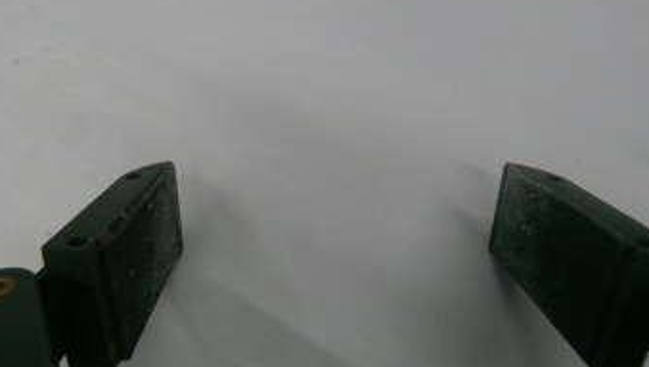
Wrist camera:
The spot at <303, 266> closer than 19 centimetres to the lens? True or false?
True
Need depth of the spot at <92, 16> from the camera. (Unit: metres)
Around 0.131 metres
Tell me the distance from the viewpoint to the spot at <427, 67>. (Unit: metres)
Around 0.127 metres
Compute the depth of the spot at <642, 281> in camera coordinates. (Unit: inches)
Around 2.4 inches
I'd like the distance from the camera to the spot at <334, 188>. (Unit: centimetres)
Around 10.8 centimetres
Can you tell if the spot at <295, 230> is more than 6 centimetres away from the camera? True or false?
True
